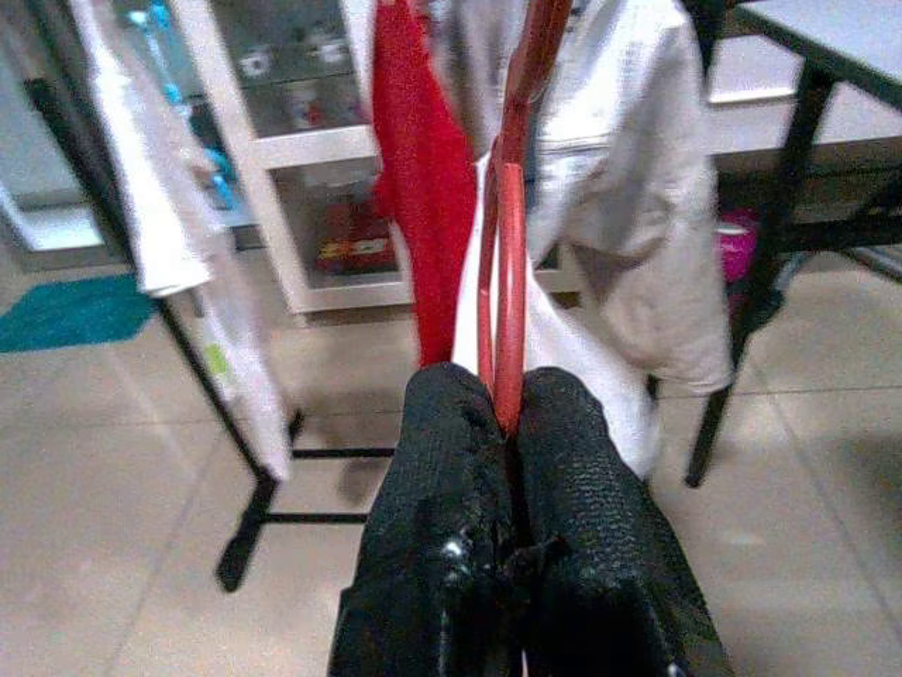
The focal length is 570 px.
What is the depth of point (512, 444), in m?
0.082
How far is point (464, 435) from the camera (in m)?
0.070
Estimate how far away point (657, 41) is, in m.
0.418
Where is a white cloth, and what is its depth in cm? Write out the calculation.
Pixel: (183, 247)
Edge pixels: (136, 253), (221, 225)
Apparent size = √((221 − 136)² + (253 − 225)²) = 89 px
Real size ≈ 8.0 cm
Distance from the camera = focal length × real size / apparent size = 570 × 8.0 / 89 = 51.2 cm
